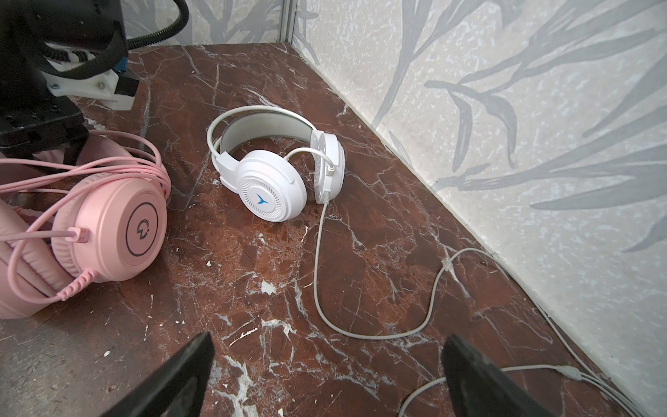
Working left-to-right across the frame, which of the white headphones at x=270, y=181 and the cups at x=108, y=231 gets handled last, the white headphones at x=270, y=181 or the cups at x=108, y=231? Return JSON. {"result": "the white headphones"}
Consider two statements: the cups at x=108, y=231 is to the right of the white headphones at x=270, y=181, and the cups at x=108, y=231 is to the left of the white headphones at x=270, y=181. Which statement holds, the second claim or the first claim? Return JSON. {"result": "the second claim"}
